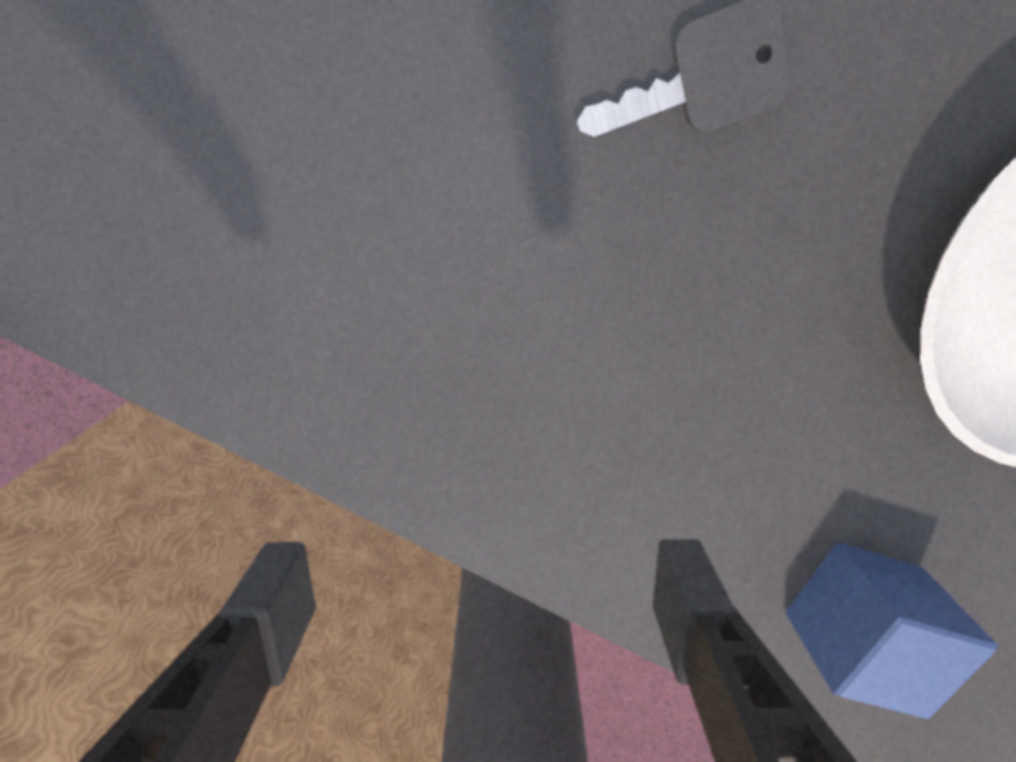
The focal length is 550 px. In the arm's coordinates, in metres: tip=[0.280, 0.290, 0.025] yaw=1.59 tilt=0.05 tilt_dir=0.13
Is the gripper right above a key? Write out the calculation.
Key: at (710, 73)
Where the gripper would land: (493, 402)
Gap right in the picture ~ 0.055 m
Gap up in the picture ~ 0.089 m
Picture right, in the arm's axes = (cos(yaw), sin(yaw)) = (cos(1.59), sin(1.59)) = (-0.019, 1.000)
Picture up, in the arm's axes = (-sin(yaw), cos(yaw)) = (-1.000, -0.019)
Move = gap right * picture right + gap up * picture up = 0.055 * (-0.019, 1.000) + 0.089 * (-1.000, -0.019) = (-0.090, 0.053) m
Goal = tip + move = (0.280, 0.290) + (-0.090, 0.053) = (0.190, 0.343) m
Length of the move = sqrt((-0.090)**2 + 0.053**2) = 0.104 m
Lined up (within 0.02 m)? 0.104 >= 0.02, so no
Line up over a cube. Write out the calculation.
Cube: at (886, 632)
Where the gripper would land: (493, 402)
Gap right in the picture ~ 0.117 m
Gap up in the picture ~ -0.061 m
Picture right, in the arm's axes = (cos(yaw), sin(yaw)) = (cos(1.59), sin(1.59)) = (-0.019, 1.000)
Picture up, in the arm's axes = (-sin(yaw), cos(yaw)) = (-1.000, -0.019)
Move = gap right * picture right + gap up * picture up = 0.117 * (-0.019, 1.000) + (-0.061) * (-1.000, -0.019) = (0.059, 0.118) m
Goal = tip + move = (0.280, 0.290) + (0.059, 0.118) = (0.339, 0.408) m
Length of the move = sqrt(0.059**2 + 0.118**2) = 0.132 m
Lined up before moving (within 0.02 m)? 0.132 >= 0.02, so no
